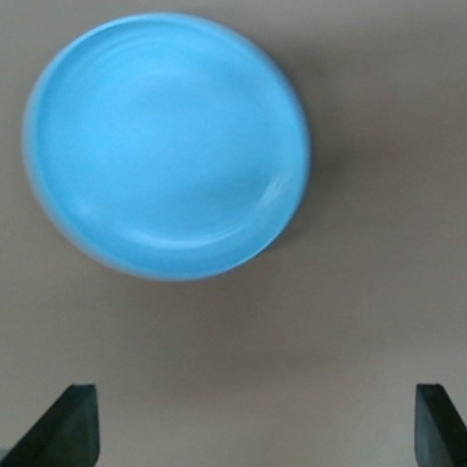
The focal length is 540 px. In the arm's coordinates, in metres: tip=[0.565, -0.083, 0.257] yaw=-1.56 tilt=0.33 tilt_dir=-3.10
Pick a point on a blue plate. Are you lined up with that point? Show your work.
Blue plate: at (166, 138)
Going straight down, the gripper lands at: (272, 136)
Offset right in the picture ≈ -0.078 m
Offset up in the picture ≈ 0.000 m
Picture right, in the arm's axes = (cos(yaw), sin(yaw)) = (cos(-1.56), sin(-1.56)) = (0.011, -1.000)
Picture up, in the arm's axes = (-sin(yaw), cos(yaw)) = (1.000, 0.011)
Move = offset right × picture right + offset up × picture up = -0.078 × (0.011, -1.000) + 0.000 × (1.000, 0.011) = (-0.001, 0.078) m
Goal = tip + move = (0.565, -0.083) + (-0.001, 0.078) = (0.564, -0.005) m
Distance to move = √((-0.001)² + 0.078²) = 0.078 m
Lined up (within 0.02 m)? 0.078 ≥ 0.02, so no
